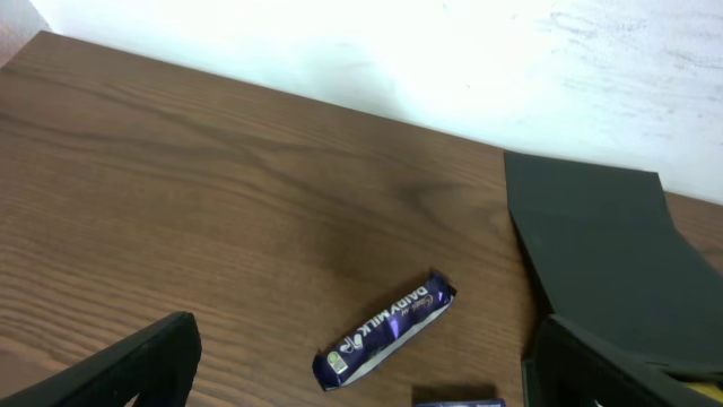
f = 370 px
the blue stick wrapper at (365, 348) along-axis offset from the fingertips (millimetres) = 156
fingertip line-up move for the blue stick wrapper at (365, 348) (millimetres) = right: 1; down: 177
